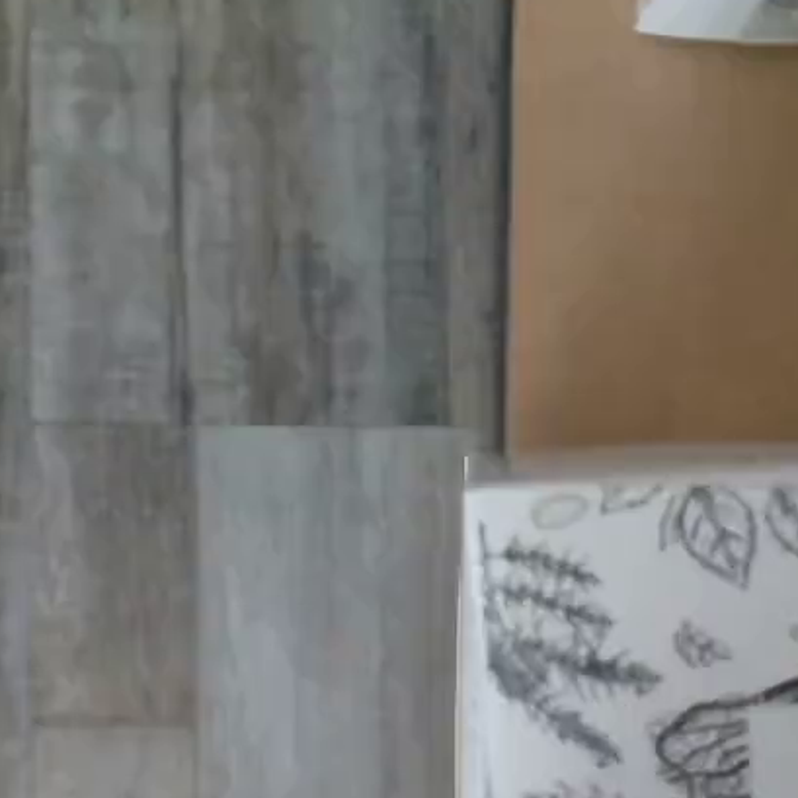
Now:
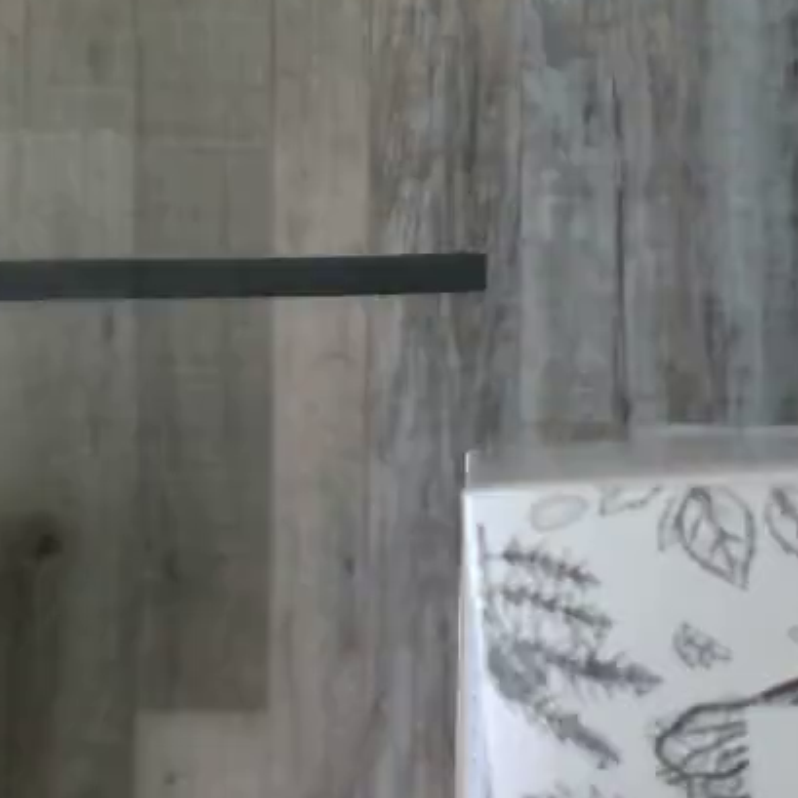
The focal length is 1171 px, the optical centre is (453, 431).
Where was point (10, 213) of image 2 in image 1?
out of view
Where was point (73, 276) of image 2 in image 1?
out of view
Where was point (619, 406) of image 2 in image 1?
[177, 400]
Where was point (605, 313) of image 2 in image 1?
[156, 262]
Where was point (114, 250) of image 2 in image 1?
out of view
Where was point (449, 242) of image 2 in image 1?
out of view
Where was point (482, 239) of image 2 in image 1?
out of view
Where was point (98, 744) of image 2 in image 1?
out of view
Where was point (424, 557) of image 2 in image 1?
out of view
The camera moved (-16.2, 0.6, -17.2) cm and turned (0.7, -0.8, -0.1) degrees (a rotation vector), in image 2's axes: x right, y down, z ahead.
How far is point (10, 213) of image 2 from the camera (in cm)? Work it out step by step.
Same point in image 1: out of view, so can't triangulate
Estimated depth: about 56.4 cm
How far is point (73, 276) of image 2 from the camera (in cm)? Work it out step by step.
Same point in image 1: out of view, so can't triangulate
Estimated depth: about 56.3 cm
